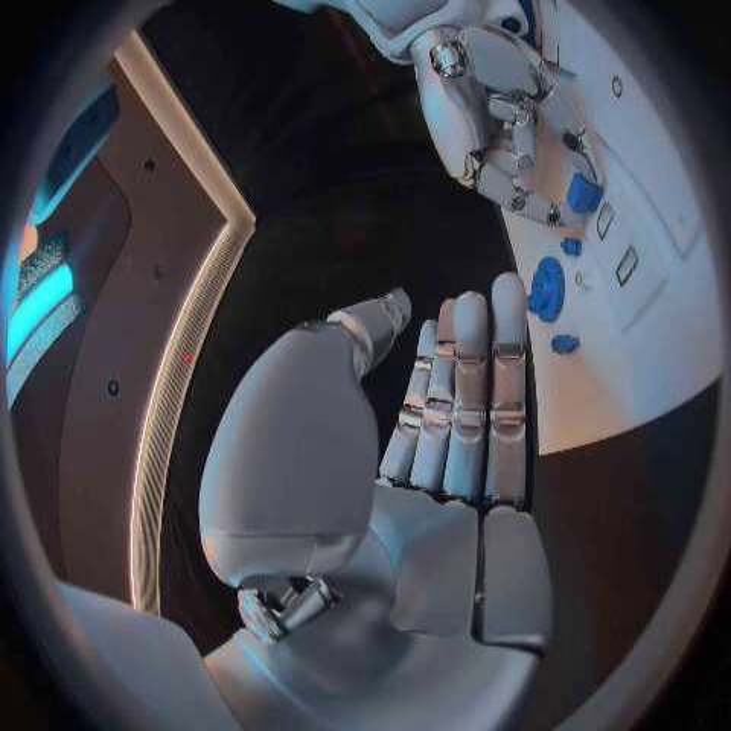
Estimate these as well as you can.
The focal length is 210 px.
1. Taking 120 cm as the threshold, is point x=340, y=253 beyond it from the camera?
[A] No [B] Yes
A
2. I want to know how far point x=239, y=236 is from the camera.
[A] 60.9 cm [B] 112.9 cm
B
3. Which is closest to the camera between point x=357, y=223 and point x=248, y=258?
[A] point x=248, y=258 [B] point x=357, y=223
B
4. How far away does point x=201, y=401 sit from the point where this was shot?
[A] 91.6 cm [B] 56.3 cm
A
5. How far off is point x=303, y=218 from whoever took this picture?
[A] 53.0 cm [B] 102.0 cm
B
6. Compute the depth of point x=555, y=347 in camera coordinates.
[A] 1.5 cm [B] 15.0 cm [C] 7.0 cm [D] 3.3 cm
B
